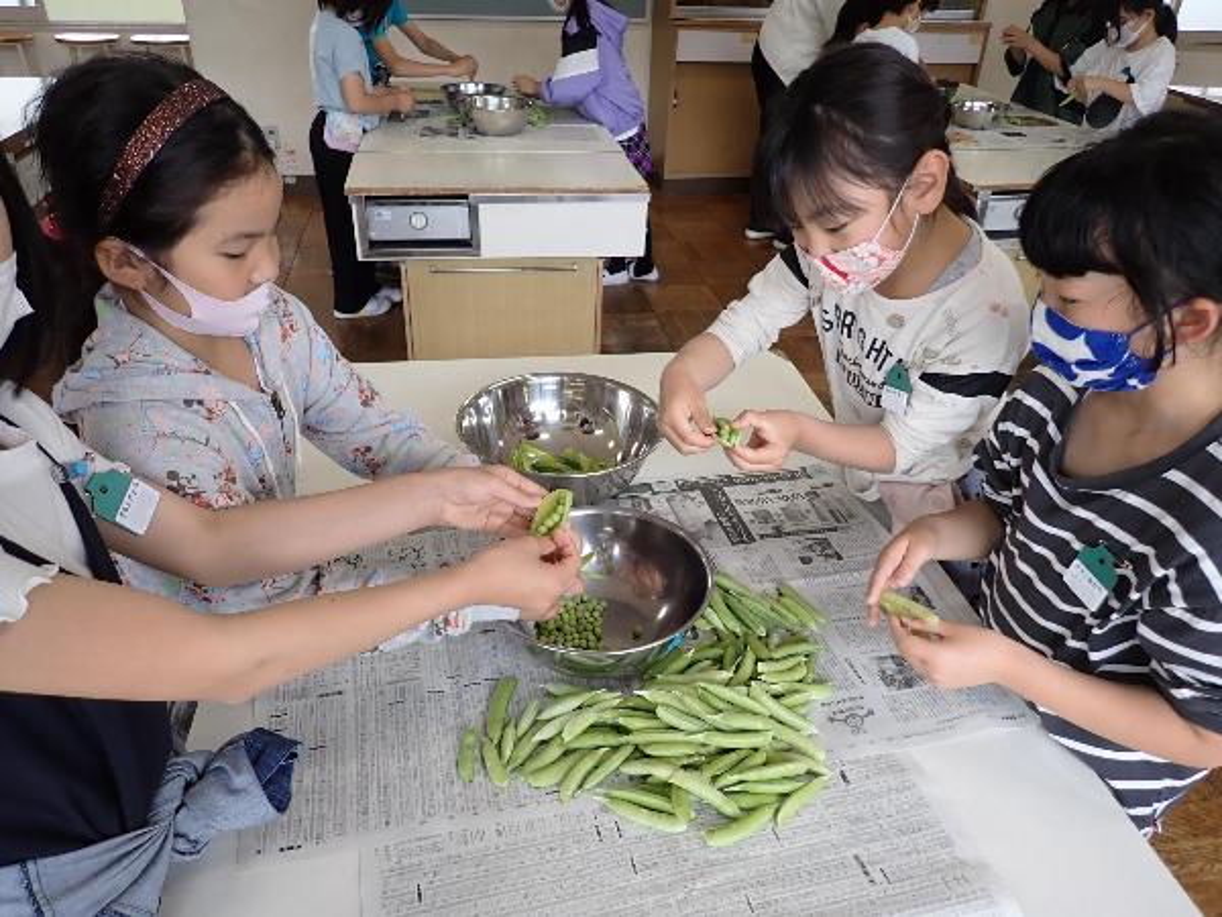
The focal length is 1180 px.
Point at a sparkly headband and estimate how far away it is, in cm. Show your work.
Location: (153, 141)
Opposite edges: (98, 223), (204, 80)
Size in pixels = sqrt((204 - 98)^2 + (223 - 80)^2) = 178 px
Physical size ≈ 14.0 cm
Distance = focal length * physical size / size in pixels = 1180 * 14.0 / 178 = 92.8 cm
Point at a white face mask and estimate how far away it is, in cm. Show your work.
Location: (210, 308)
Opposite edges: (141, 292), (257, 318)
Size in pixels = sqrt((257 - 141)^2 + (318 - 292)^2) = 119 px
Physical size ≈ 10.4 cm
Distance = focal length * physical size / size in pixels = 1180 * 10.4 / 119 = 103.1 cm
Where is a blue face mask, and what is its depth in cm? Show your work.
Location: (1088, 353)
Opposite edges: (1031, 329), (1153, 380)
Size in pixels = sqrt((1153 - 1031)^2 + (380 - 329)^2) = 132 px
Physical size ≈ 10.2 cm
Distance = focal length * physical size / size in pixels = 1180 * 10.2 / 132 = 91.2 cm
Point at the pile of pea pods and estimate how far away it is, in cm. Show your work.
Location: (683, 724)
Opposite edges: (463, 777), (829, 687)
Size in pixels = sqrt((829 - 463)^2 + (777 - 687)^2) = 377 px
Physical size ≈ 30.3 cm
Distance = focal length * physical size / size in pixels = 1180 * 30.3 / 377 = 94.8 cm
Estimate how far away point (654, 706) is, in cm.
96.9
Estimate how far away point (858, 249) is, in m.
1.137
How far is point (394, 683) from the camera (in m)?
1.008
